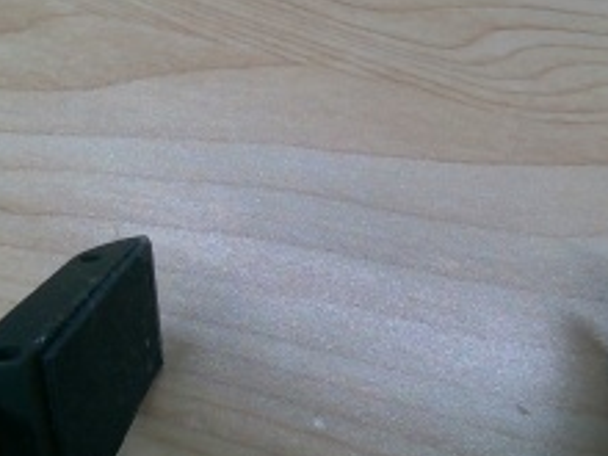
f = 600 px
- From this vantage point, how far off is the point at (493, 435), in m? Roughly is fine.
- 0.09 m
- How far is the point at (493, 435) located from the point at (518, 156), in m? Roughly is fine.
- 0.06 m
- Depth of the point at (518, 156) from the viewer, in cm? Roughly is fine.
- 12 cm
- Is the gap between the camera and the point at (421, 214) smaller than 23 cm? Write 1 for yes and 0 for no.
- 1
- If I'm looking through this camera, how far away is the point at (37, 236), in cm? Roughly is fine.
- 12 cm
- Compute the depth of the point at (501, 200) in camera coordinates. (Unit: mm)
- 115 mm
